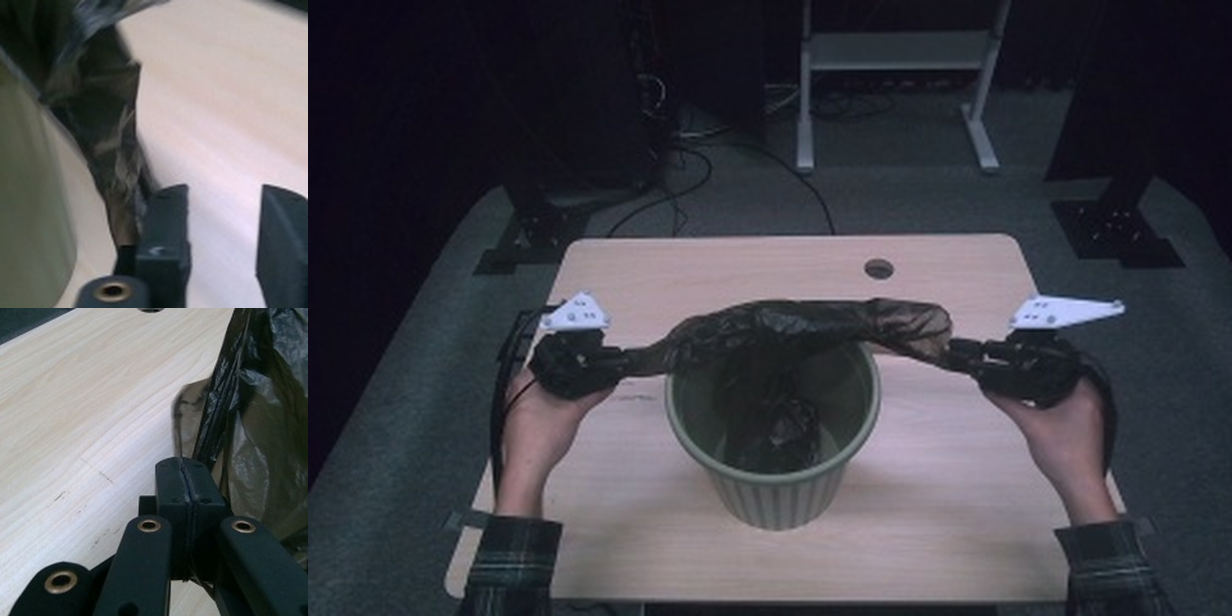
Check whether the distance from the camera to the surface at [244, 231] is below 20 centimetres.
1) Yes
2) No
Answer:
2) No
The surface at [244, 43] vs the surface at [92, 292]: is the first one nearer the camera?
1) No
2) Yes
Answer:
1) No
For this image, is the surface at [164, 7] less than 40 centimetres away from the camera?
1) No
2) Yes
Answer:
1) No
